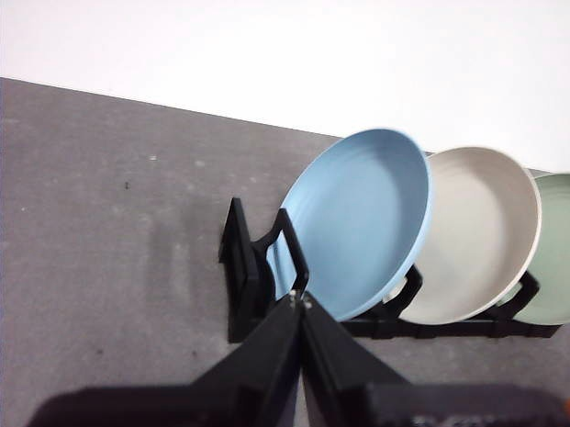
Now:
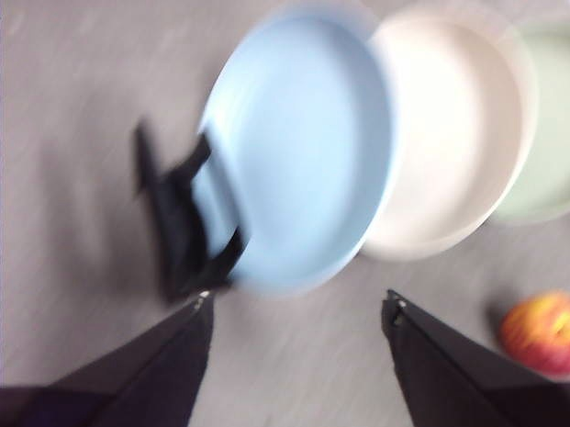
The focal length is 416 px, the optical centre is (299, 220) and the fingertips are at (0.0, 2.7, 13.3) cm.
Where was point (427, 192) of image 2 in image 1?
[457, 279]
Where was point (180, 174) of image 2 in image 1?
[258, 244]
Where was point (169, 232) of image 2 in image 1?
[250, 272]
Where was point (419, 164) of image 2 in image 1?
[451, 255]
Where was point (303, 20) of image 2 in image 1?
[364, 139]
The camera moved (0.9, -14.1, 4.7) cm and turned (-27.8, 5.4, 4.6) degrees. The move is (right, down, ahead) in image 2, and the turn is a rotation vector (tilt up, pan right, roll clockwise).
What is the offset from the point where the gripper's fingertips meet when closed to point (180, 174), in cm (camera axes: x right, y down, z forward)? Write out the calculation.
In image 1: (258, 244)
Lens distortion: small
With the camera's turn undone = (258, 244) rotated by (27.8, -5.4, -4.6) degrees = (205, 35)
Parallax in y = 35 - 174 = -139 px
Pixels from centre = 35 - 220 = -185 px
Depth = (focal length · move down - pixels from centre · move ahead) / parallax = (416 · (-14.1) - (-185) · 4.7) / (-139) = (-5865.6 - (-869.5)) / (-139) = -4996.1 / (-139) = 35.9 cm
Right of the camera = (x - centre x) · depth / focal length = (180 - 299) · 35.9 / 416 = -10.3 cm
Down from the camera = (y - centre y) · depth / focal length = (174 - 220) · 35.9 / 416 = -4.0 cm
From the fingertips = (right, down, depth) - fingertips = (-10.3, -4.0, 35.9) - (0.0, 2.7, 13.3) = (-10.3, -6.7, 22.6) cm
Is that point where the fingertips would close? no
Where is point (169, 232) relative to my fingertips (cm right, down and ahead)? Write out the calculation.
In image 1: (250, 272)
Lens distortion: small
With the camera's turn undone = (250, 272) rotated by (27.8, -5.4, -4.6) degrees = (201, 68)
Parallax in y = 68 - 232 = -164 px
Pixels from centre = 68 - 220 = -152 px
Depth = (focal length · move down - pixels from centre · move ahead) / parallax = (416 · (-14.1) - (-152) · 4.7) / (-164) = (-5865.6 - (-714.4)) / (-164) = -5151.2 / (-164) = 31.4 cm
Right of the camera = (x - centre x) · depth / focal length = (169 - 299) · 31.4 / 416 = -9.8 cm
Down from the camera = (y - centre y) · depth / focal length = (232 - 220) · 31.4 / 416 = 0.9 cm
From the fingertips = (right, down, depth) - fingertips = (-9.8, 0.9, 31.4) - (0.0, 2.7, 13.3) = (-9.8, -1.8, 18.1) cm
Is that point where the fingertips would close? no
